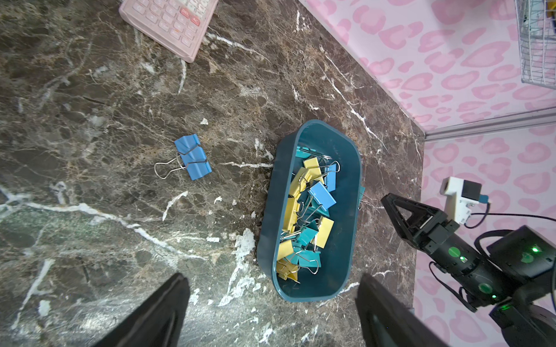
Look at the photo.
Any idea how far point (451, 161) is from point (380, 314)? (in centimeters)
about 86.1 cm
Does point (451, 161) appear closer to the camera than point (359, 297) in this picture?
no
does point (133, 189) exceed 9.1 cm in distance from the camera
yes
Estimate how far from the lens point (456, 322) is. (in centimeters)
about 58.9 cm
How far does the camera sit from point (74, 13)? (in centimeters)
about 19.6 cm
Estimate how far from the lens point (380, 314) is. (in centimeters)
about 7.7 cm
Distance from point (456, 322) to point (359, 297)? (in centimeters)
about 80.3 cm
